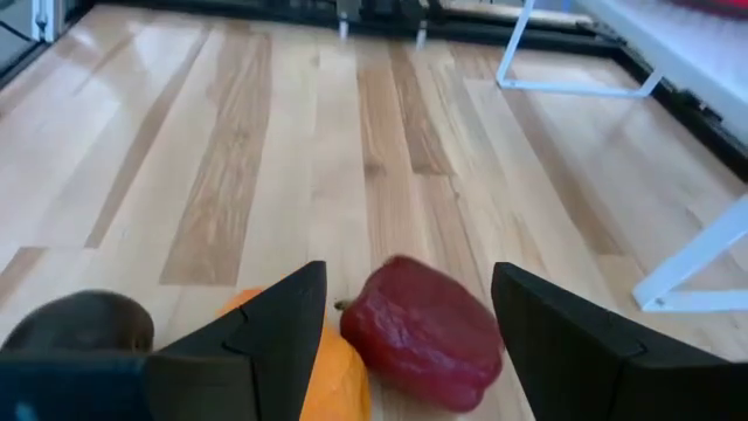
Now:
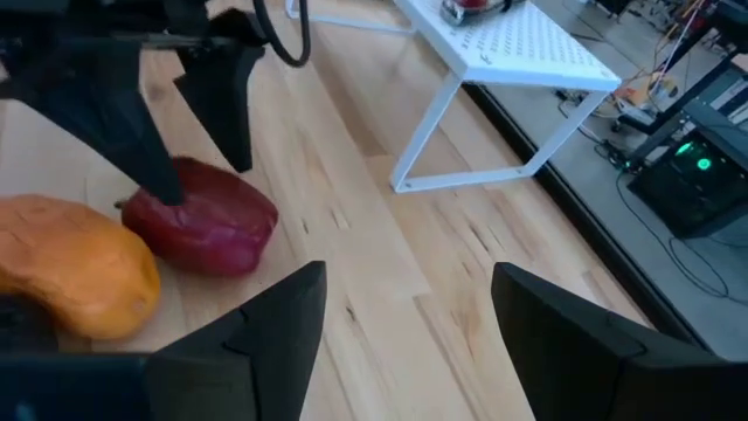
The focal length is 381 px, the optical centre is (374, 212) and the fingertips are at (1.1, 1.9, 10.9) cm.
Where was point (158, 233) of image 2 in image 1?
[377, 350]
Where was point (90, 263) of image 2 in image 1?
[315, 390]
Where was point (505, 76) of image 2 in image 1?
out of view
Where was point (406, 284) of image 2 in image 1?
out of view
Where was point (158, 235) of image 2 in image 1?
[376, 352]
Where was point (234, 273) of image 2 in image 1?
[450, 410]
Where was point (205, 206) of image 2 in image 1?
[429, 328]
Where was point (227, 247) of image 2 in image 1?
[449, 380]
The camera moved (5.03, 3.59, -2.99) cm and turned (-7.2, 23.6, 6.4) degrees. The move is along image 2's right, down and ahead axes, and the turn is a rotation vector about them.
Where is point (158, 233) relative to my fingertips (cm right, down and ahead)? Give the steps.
Match in image 1: (377, 350)
Lens distortion: small
Corrected for the turn = (377, 350) rotated by (7.2, -23.6, -6.4) degrees = (228, 314)
Parallax in y = 314 − 233 = 81 px
Pixels from centre = 314 − 212 = 102 px
Depth = (focal length × move down − pixels from centre × move ahead) / parallax = (381 × 3.59 − 102 × (-2.99)) / 81 = (1367.79 − (-304.98)) / 81 = 1672.77 / 81 = 20.7 cm
Right of the camera = (x − centre x) × depth / focal length = (158 − 374) × 20.7 / 381 = -11.7 cm
Down from the camera = (y − centre y) × depth / focal length = (233 − 212) × 20.7 / 381 = 1.1 cm
Offset = (right, down, depth) − fingertips = (-11.7, 1.1, 20.7) − (1.1, 1.9, 10.9) = (-12.8, -0.8, 9.8) cm
Between the fingers? no
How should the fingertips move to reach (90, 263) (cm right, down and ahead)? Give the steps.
Match in image 1: (315, 390)
Lens distortion: small
Corrected for the turn = (315, 390) rotated by (7.2, -23.6, -6.4) degrees = (163, 371)
Parallax in y = 371 − 263 = 108 px
Pixels from centre = 371 − 212 = 159 px
Depth = (focal length × move down − pixels from centre × move ahead) / parallax = (381 × 3.59 − 159 × (-2.99)) / 108 = (1367.79 − (-475.41)) / 108 = 1843.2 / 108 = 17.1 cm
Right of the camera = (x − centre x) × depth / focal length = (90 − 374) × 17.1 / 381 = -12.7 cm
Down from the camera = (y − centre y) × depth / focal length = (263 − 212) × 17.1 / 381 = 2.3 cm
Offset = (right, down, depth) − fingertips = (-12.7, 2.3, 17.1) − (1.1, 1.9, 10.9) = (-13.8, 0.4, 6.2) cm
Between the fingers? no
